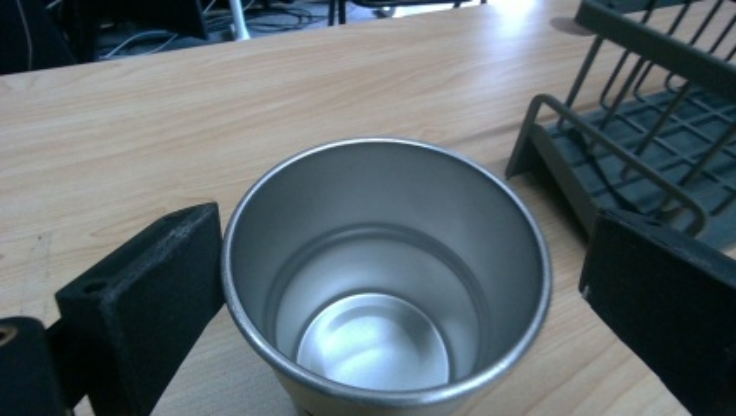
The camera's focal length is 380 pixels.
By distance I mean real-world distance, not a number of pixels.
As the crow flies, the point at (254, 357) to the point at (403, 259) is 74 millimetres.
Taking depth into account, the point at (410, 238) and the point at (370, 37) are 284 millimetres apart.
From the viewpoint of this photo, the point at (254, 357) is 154 millimetres away.
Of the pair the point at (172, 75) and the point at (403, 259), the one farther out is the point at (172, 75).
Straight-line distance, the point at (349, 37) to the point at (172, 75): 162 millimetres.
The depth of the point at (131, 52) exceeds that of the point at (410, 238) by 1408 millimetres.
